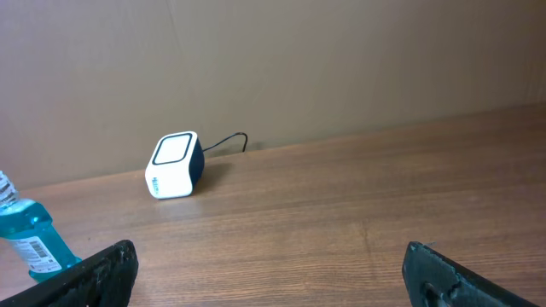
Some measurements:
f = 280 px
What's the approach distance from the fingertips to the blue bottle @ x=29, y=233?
0.172 m

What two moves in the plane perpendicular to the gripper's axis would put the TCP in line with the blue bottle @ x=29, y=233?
0.276 m left and 0.142 m down

